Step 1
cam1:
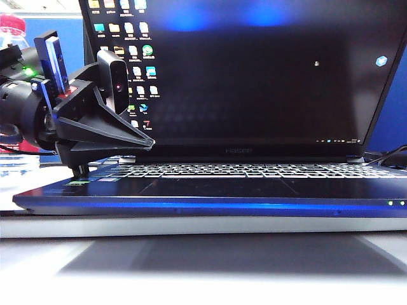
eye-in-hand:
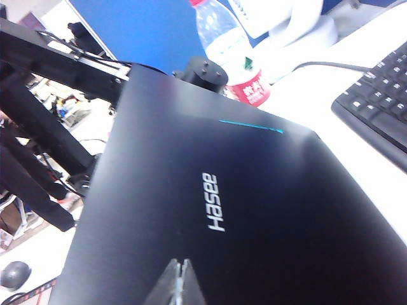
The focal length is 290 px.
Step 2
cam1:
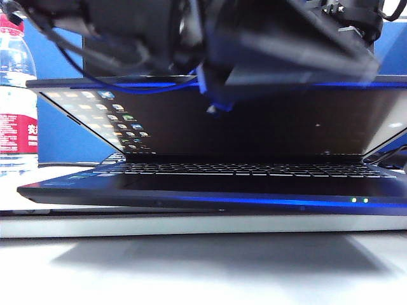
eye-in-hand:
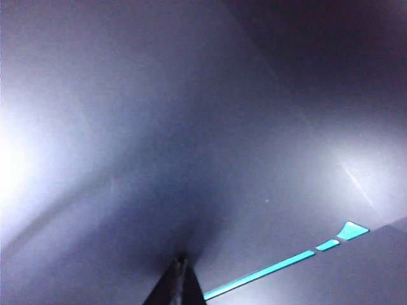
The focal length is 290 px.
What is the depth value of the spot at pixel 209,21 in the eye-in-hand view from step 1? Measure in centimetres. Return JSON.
{"estimate_cm": 39.1}
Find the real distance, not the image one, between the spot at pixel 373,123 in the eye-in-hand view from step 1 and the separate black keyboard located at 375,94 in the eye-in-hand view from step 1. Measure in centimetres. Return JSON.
{"estimate_cm": 4.7}
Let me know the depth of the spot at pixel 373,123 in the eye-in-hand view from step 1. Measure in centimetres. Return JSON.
{"estimate_cm": 32.7}
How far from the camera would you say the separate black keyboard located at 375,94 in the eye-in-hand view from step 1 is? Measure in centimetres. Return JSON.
{"estimate_cm": 35.0}
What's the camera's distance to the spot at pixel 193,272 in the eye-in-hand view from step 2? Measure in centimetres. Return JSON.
{"estimate_cm": 8.8}
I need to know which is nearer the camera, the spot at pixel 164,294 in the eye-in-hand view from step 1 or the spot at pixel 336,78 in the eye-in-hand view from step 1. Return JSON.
{"estimate": "spot at pixel 164,294 in the eye-in-hand view from step 1"}
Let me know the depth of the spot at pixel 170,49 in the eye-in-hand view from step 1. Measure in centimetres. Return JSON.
{"estimate_cm": 73.4}
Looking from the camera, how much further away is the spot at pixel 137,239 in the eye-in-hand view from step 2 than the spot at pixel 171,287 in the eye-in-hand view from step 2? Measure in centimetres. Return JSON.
{"estimate_cm": 2.1}
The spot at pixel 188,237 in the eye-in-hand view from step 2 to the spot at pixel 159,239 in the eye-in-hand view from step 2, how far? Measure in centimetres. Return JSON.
{"estimate_cm": 1.1}
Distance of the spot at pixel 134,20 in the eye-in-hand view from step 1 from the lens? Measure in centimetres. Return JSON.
{"estimate_cm": 69.3}
